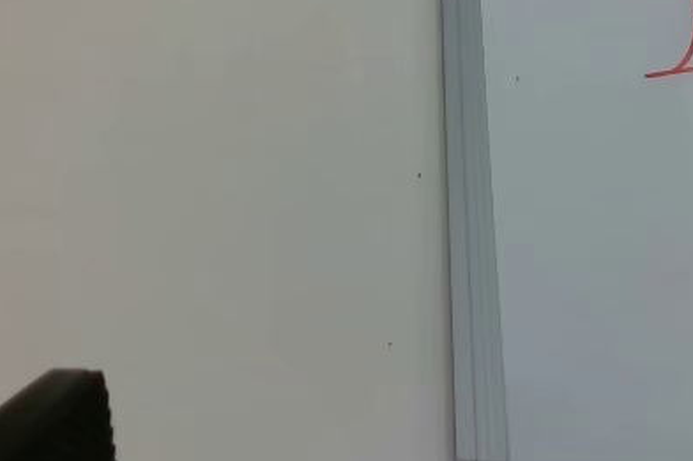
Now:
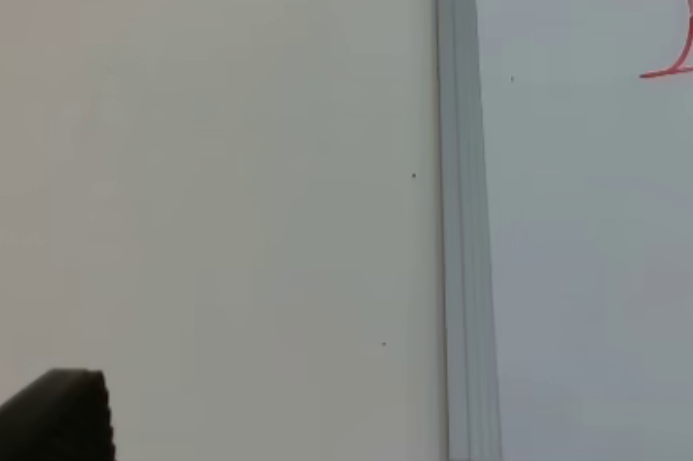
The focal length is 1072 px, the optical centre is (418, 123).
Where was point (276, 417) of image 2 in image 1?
[283, 418]
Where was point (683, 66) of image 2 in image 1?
[687, 65]
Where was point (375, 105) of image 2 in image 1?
[380, 105]
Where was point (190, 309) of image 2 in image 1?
[196, 310]
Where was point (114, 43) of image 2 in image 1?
[119, 44]
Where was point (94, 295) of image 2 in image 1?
[100, 296]
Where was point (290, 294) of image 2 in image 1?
[296, 294]
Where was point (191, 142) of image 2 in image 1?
[197, 142]
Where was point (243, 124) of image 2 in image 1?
[248, 125]
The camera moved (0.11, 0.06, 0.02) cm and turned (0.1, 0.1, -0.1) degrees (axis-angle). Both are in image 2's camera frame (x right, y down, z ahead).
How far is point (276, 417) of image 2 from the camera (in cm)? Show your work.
In image 1: (283, 418)
Lens distortion: small
Corrected for the turn = (283, 418) rotated by (-0.1, -0.1, 0.1) degrees = (281, 420)
Shift in x = 281 - 276 = 5 px, too small to triangulate
Depth ≈ 33.6 cm
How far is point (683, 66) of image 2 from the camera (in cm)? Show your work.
In image 1: (687, 65)
Lens distortion: small
Corrected for the turn = (687, 65) rotated by (-0.1, -0.1, 0.1) degrees = (685, 67)
Shift in x = 685 - 683 = 2 px, too small to triangulate
Depth ≈ 43.0 cm
